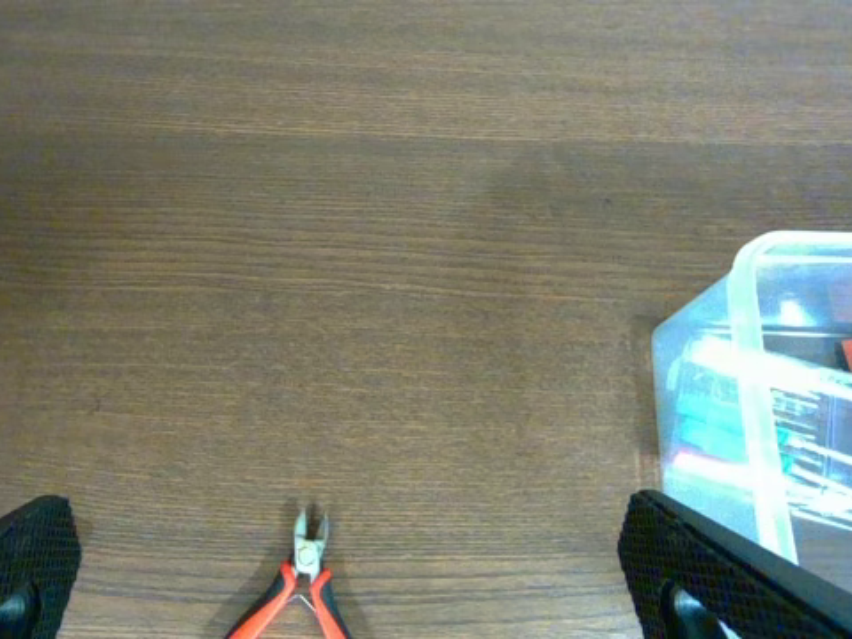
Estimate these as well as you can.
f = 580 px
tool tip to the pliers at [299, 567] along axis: 0.126 metres
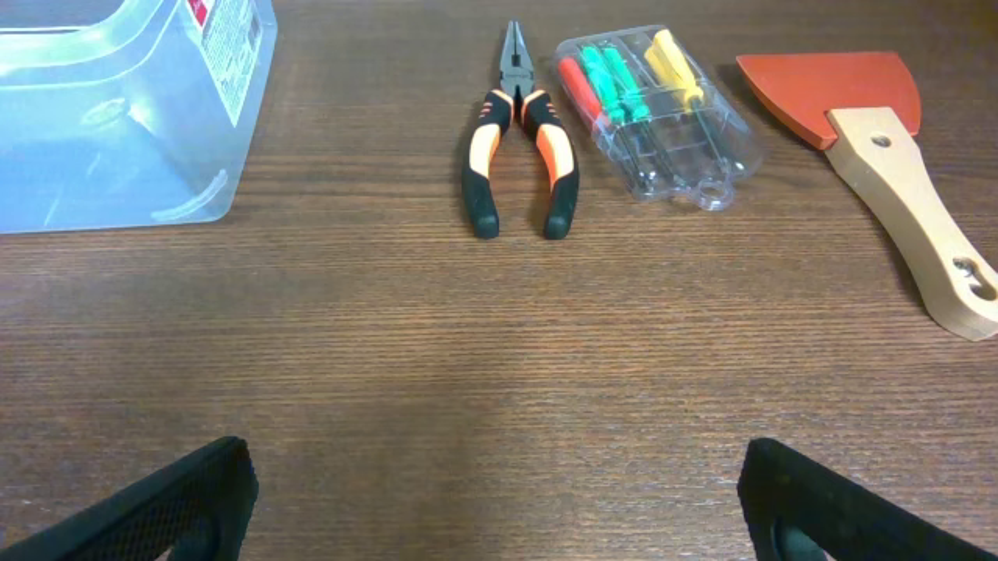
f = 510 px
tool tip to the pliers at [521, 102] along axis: 0.220 metres
